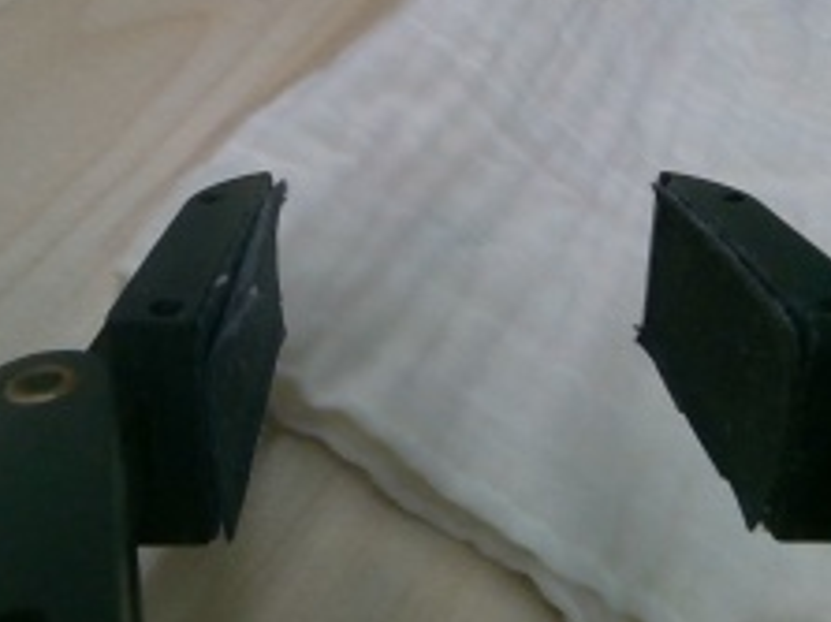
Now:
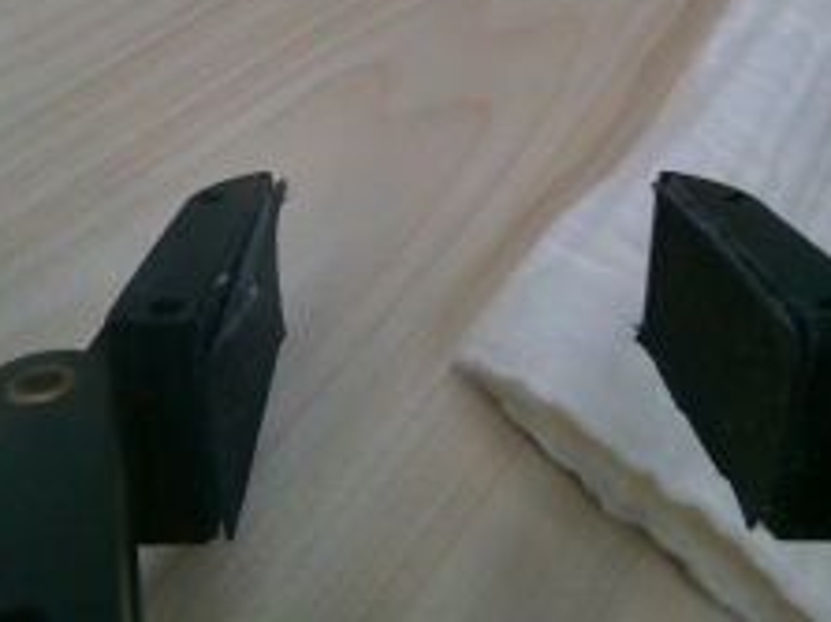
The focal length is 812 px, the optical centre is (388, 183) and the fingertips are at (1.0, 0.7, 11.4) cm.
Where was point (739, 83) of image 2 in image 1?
out of view
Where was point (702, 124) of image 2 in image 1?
[417, 10]
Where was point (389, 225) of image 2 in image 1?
[70, 147]
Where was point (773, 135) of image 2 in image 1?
[500, 16]
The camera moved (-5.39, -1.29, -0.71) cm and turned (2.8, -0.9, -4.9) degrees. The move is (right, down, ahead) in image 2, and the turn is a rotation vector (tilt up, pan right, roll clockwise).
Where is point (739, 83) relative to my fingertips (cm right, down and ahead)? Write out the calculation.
Same point in image 1: out of view, so can't triangulate
Depth by eye ≈ 17.9 cm
Right of the camera = (x − centre x) × depth / focal length = (739 − 388) × 17.9 / 812 = 7.7 cm
Down from the camera = (y − centre y) × depth / focal length = (83 − 183) × 17.9 / 812 = -2.2 cm
From the fingertips = (right, down, depth) − fingertips = (7.7, -2.2, 17.9) − (1.0, 0.7, 11.4) = (6.7, -2.9, 6.5) cm
Between the fingers? no
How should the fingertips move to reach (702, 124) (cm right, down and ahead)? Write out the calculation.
Same point in image 1: (417, 10)
Lens distortion: small
With the camera's turn undone = (417, 10) rotated by (-2.8, 0.9, 4.9) degrees = (442, 55)
Shift in x = 442 − 702 = -260 px
Pixels from centre = 442 − 388 = 54 px
Depth = (focal length × move right − pixels from centre × move ahead) / shift = (812 × (-5.39) − 54 × (-0.71)) / (-260) = (-4376.68 − (-38.34)) / (-260) = -4338.34 / (-260) = 16.7 cm
Right of the camera = (x − centre x) × depth / focal length = (702 − 388) × 16.7 / 812 = 6.5 cm
Down from the camera = (y − centre y) × depth / focal length = (124 − 183) × 16.7 / 812 = -1.2 cm
From the fingertips = (right, down, depth) − fingertips = (6.5, -1.2, 16.7) − (1.0, 0.7, 11.4) = (5.5, -1.9, 5.3) cm
Between the fingers? no
